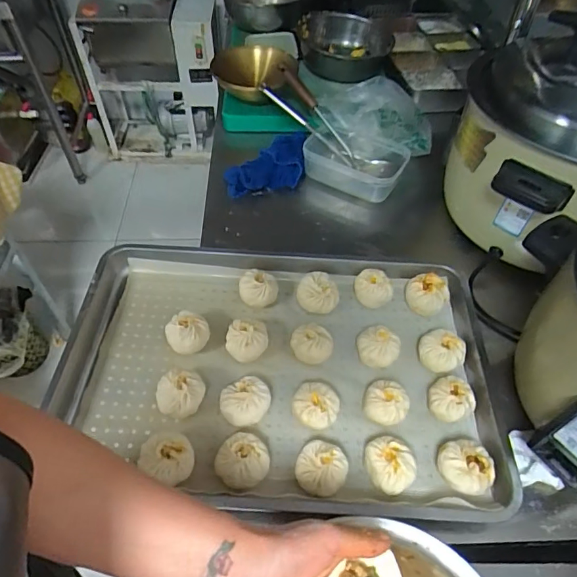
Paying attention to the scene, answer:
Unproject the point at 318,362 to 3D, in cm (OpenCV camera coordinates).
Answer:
(4.3, 10.6, 63.9)

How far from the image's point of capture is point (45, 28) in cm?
204.4

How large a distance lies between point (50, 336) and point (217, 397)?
118.2 cm

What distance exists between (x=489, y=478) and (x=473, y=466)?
0.080 feet

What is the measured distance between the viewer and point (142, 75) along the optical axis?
195.8 cm

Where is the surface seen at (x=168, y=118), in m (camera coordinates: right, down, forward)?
(-0.578, -0.819, 2.144)

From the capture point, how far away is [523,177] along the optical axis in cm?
61.7

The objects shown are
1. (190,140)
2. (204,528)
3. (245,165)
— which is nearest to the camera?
(204,528)

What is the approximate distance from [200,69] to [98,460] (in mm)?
1911

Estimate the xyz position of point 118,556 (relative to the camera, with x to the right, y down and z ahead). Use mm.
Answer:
(-121, 191, 317)

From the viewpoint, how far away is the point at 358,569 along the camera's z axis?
0.37m

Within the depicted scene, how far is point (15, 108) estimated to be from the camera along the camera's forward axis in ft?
6.75

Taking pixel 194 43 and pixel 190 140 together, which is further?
pixel 190 140

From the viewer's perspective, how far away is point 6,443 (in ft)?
0.70

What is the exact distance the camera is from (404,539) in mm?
448

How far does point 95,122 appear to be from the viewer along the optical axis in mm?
2164

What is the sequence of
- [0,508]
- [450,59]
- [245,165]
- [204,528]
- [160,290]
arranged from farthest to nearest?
[450,59]
[245,165]
[160,290]
[204,528]
[0,508]

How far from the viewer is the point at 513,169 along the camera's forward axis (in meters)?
0.65

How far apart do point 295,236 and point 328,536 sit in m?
0.56

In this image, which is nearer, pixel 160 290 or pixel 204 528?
pixel 204 528

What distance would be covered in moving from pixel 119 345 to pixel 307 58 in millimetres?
828

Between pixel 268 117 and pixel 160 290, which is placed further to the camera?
pixel 268 117

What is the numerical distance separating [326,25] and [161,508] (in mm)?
1202
